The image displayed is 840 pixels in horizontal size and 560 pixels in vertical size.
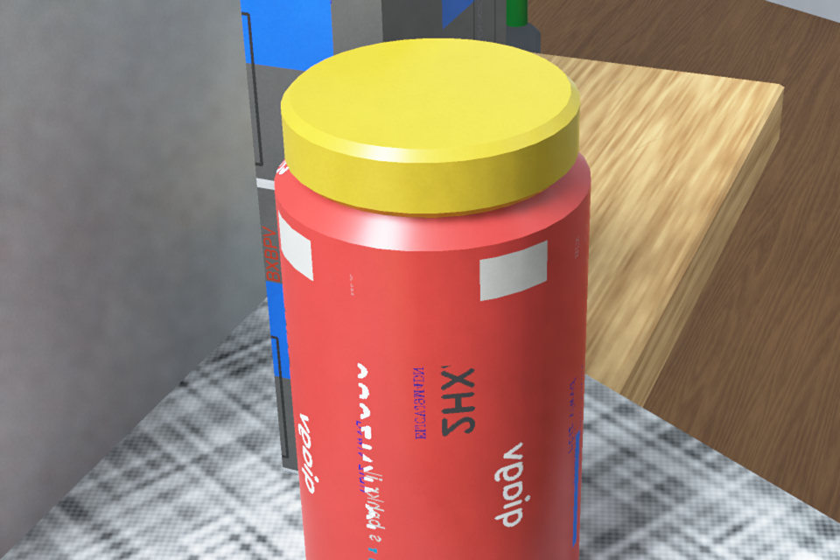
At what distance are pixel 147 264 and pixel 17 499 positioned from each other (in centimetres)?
8.0

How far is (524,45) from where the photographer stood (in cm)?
176.9

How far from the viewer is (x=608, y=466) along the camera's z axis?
0.434 m

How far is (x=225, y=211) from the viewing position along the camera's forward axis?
0.484 meters

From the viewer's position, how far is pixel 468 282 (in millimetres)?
303

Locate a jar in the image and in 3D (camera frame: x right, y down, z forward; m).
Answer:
[436, 301], at (0.003, 0.004, 0.304)

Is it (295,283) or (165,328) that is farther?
(165,328)

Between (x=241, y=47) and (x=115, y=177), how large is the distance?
0.074 meters

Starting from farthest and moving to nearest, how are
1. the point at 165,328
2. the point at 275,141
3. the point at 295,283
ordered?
the point at 165,328 > the point at 275,141 > the point at 295,283

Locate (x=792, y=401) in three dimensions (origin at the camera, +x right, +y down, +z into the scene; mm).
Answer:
(475, 154, 1926)

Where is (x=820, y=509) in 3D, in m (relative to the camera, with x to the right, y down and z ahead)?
(0.460, 0.264, 1.737)

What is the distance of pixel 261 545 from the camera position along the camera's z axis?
0.408m

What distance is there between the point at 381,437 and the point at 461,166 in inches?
2.60

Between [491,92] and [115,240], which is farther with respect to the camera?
[115,240]

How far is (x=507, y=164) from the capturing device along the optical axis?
29.6 cm

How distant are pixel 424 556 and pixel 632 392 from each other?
0.166 meters

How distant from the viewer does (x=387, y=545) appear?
1.111 ft

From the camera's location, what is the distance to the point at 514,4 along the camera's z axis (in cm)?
180.7
